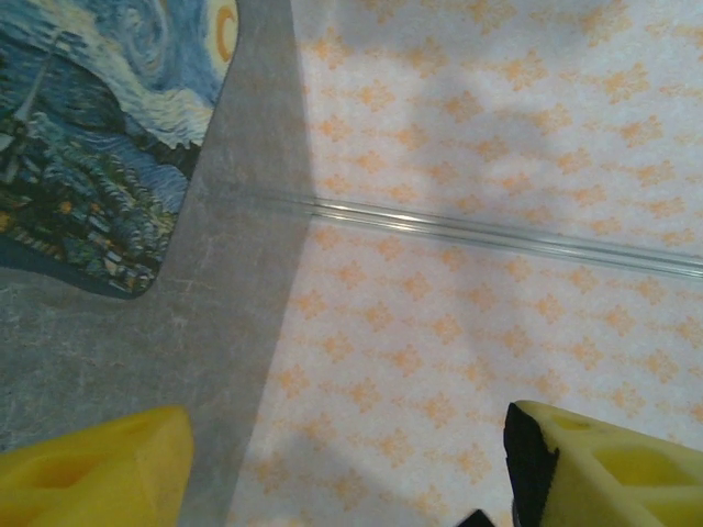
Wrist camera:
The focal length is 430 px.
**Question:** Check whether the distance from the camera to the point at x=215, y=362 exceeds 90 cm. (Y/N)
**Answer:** N

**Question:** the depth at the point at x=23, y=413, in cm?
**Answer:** The depth is 20 cm.

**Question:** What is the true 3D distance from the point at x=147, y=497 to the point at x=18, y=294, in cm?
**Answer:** Around 16 cm, point to point.

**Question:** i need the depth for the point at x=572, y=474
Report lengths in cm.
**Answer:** Looks like 6 cm.

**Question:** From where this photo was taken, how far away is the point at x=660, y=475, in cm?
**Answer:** I'd estimate 7 cm.

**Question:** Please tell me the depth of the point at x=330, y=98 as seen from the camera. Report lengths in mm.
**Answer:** The point at x=330, y=98 sits about 637 mm away.

